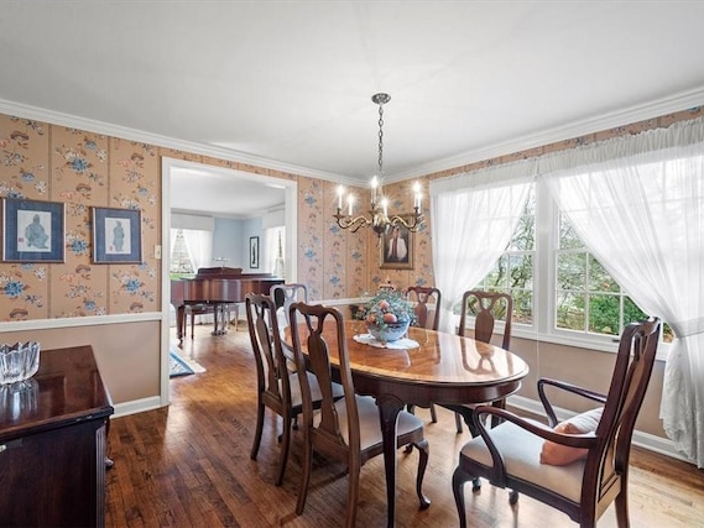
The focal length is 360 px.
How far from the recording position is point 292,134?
3.22m

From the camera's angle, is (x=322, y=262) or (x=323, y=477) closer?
(x=323, y=477)

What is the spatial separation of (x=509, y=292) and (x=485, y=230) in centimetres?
64

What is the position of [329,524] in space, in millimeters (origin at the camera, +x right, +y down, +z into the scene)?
(-114, 1312, 1812)

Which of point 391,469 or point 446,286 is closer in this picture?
point 391,469

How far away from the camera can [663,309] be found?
2.56 m

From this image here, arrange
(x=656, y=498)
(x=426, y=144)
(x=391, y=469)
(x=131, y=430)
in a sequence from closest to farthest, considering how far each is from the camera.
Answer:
(x=391, y=469) → (x=656, y=498) → (x=131, y=430) → (x=426, y=144)

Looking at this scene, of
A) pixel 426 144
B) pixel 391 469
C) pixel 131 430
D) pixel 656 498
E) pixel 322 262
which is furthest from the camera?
pixel 322 262

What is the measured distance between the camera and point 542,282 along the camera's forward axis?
3273 mm

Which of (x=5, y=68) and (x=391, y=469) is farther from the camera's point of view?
(x=5, y=68)

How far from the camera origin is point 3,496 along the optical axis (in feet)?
3.41

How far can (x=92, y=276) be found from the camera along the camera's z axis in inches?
116

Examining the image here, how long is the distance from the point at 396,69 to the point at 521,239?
6.98ft

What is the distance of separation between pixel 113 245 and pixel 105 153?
2.55 ft

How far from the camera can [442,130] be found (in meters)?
3.16

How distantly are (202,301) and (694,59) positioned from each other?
588cm

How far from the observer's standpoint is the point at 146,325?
3217mm

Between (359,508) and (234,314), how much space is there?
643 centimetres

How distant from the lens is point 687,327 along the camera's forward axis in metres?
2.46

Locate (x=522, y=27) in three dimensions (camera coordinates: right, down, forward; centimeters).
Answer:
(84, -117, 181)

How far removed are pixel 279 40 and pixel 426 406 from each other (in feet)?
6.53

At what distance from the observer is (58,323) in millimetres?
2787

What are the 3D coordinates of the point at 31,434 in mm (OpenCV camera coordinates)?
(-973, 518, 1066)
